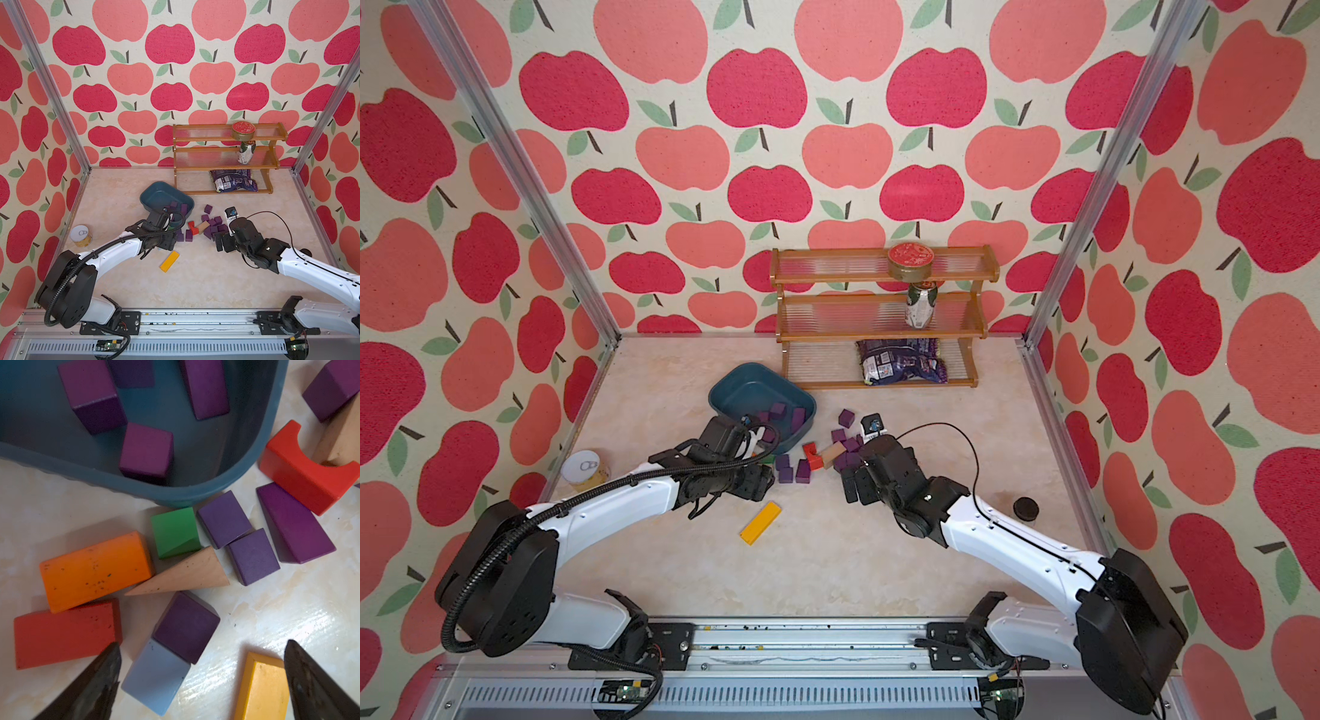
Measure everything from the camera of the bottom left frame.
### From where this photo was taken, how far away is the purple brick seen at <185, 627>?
approximately 12.1 centimetres

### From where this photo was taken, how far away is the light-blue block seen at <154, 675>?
approximately 11.9 centimetres

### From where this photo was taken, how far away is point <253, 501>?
approximately 15.5 centimetres

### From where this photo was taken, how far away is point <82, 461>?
approximately 15.7 centimetres

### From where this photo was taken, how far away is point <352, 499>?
approximately 15.4 centimetres

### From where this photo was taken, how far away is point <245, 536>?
approximately 14.3 centimetres

